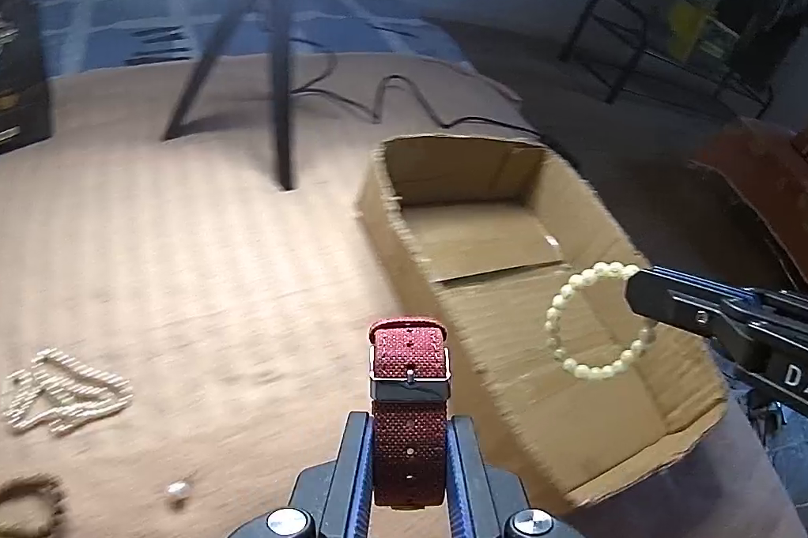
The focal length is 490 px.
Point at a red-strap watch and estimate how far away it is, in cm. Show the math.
Position in the image: (410, 374)
Edge pixels: (409, 317), (409, 508)
Size in pixels = 508 - 317 = 191 px
Physical size ≈ 4.8 cm
Depth = focal length * physical size / size in pixels = 490 * 4.8 / 191 = 12.3 cm
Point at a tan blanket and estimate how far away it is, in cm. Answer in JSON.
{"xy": [107, 242], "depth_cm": 28.2}
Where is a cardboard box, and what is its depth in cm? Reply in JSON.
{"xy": [476, 228], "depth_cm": 38.0}
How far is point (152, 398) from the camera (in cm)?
23.4
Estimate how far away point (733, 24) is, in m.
1.652
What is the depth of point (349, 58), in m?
0.522
